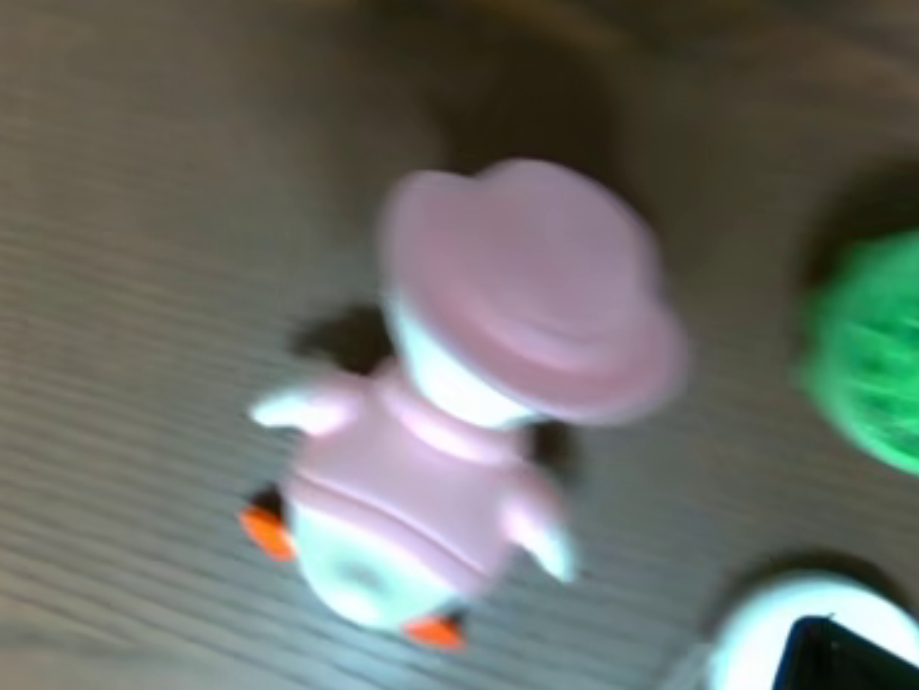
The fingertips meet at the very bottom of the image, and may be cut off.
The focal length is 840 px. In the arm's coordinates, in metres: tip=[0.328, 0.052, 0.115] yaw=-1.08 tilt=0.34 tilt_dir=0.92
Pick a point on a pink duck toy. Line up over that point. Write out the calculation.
Pink duck toy: pixel (539, 335)
Spot straight below the gripper: (416, 477)
Offset right in the image ≈ 0.023 m
Offset up in the image ≈ 0.031 m
Image right, in the arm's axes = (cos(yaw), sin(yaw)) = (cos(-1.08), sin(-1.08)) = (0.471, -0.882)
Image up, in the arm's axes = (-sin(yaw), cos(yaw)) = (0.882, 0.471)
Move = offset right × image right + offset up × image up = 0.023 × (0.471, -0.882) + 0.031 × (0.882, 0.471) = (0.038, -0.006) m
New position = tip + move = (0.328, 0.052) + (0.038, -0.006) = (0.366, 0.046) m
Distance to move = √(0.038² + (-0.006)²) = 0.038 m
Lined up before the move (within 0.02 m)? 0.038 ≥ 0.02, so no
